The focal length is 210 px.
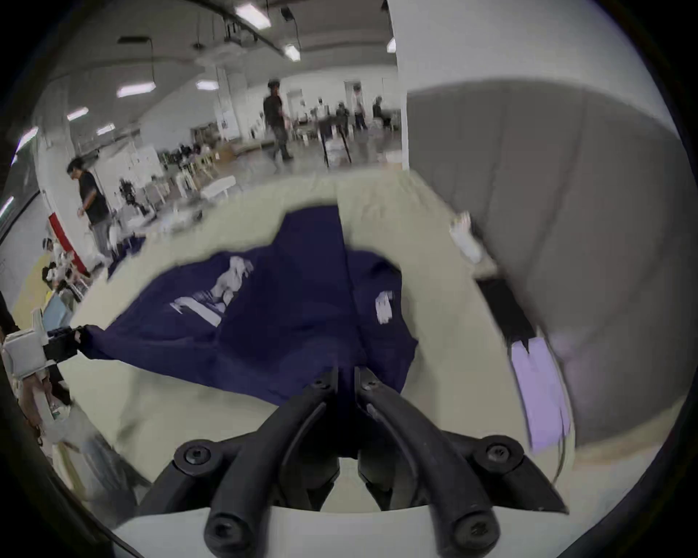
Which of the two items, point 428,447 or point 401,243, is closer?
point 428,447

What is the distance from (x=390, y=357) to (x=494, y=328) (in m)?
0.183

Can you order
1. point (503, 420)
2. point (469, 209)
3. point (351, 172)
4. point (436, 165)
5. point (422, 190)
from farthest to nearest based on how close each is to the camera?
point (351, 172), point (422, 190), point (436, 165), point (469, 209), point (503, 420)

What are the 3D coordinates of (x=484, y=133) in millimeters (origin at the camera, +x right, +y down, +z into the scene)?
(247, -267, 261)

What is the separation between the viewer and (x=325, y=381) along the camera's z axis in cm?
9.1

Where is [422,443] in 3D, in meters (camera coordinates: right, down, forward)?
(0.023, 0.051, 0.048)

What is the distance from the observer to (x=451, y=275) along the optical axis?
345 mm

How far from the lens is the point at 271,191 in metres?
0.772

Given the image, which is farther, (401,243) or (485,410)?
(401,243)

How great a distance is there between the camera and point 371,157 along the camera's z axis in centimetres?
287.7

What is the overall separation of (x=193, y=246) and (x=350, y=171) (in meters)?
0.699

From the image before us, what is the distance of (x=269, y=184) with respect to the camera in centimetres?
85.7

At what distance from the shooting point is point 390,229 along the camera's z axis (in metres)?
0.467

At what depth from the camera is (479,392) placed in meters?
0.200

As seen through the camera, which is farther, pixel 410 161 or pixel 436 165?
pixel 410 161

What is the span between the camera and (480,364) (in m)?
0.225

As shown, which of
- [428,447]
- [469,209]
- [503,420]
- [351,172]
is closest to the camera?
[428,447]

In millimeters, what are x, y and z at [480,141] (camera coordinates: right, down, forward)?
(248, -263, 282)

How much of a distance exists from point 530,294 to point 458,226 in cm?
21.3

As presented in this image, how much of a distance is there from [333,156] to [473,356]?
3068 mm

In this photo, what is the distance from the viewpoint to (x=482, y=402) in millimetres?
190

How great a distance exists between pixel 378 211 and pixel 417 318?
0.340 m

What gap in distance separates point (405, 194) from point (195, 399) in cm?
72.3
